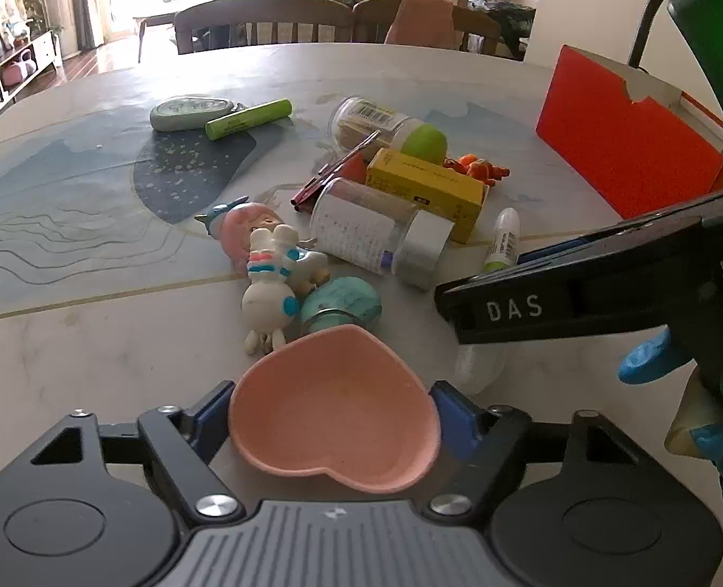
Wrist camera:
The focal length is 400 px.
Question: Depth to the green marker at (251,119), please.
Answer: 12 in or so.

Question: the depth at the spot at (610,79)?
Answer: About 10 in from the camera.

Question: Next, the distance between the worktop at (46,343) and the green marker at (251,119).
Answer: 9 in

